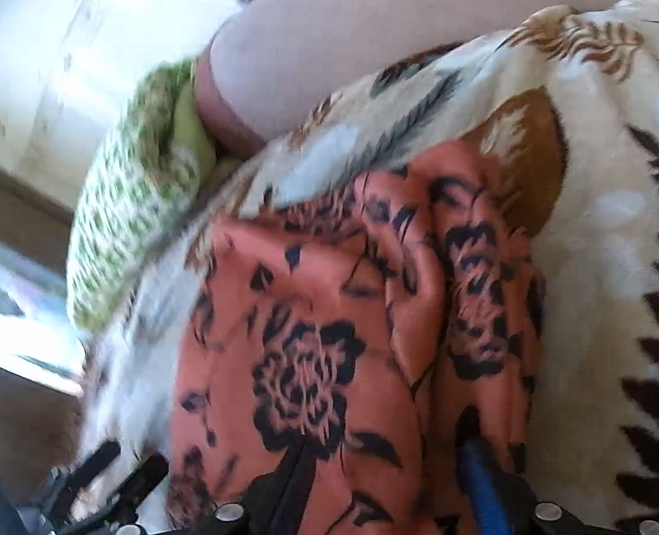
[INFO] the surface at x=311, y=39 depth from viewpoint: 16.5 in.
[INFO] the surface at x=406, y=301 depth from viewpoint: 5.8 in.
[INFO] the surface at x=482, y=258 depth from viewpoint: 5.2 in.
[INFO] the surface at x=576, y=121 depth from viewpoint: 7.1 in.
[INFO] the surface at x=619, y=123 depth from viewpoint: 6.1 in.
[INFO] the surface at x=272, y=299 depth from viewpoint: 8.1 in.
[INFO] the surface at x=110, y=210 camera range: 21.3 in.
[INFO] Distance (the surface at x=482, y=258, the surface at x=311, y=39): 16.9 in.
